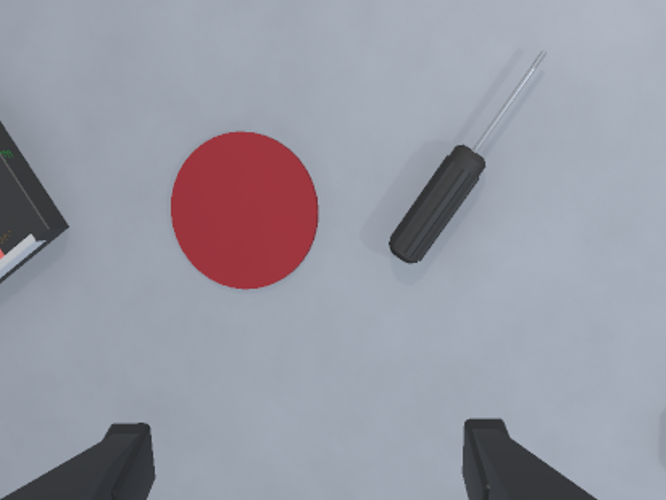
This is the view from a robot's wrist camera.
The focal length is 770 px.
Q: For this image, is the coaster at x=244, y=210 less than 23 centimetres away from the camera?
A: no
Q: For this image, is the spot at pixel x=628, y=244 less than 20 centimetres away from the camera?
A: no
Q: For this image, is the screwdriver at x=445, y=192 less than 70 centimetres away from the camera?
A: yes
